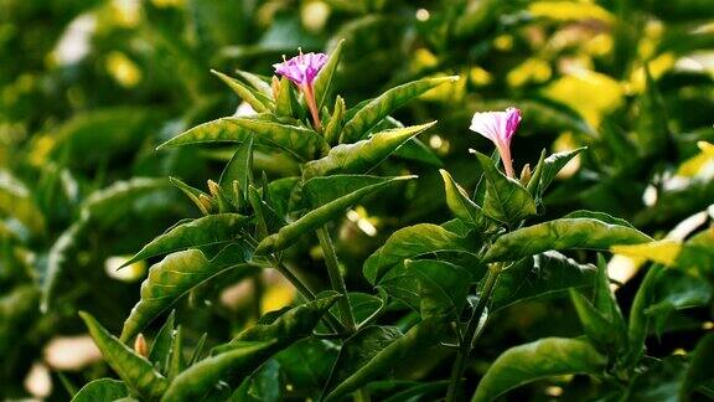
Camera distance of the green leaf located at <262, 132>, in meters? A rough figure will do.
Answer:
~0.69 metres
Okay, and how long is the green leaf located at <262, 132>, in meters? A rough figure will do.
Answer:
~0.07 metres
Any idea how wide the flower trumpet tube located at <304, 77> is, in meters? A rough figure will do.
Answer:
~0.02 metres
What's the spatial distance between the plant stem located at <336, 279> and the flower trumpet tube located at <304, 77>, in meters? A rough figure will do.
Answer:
~0.09 metres
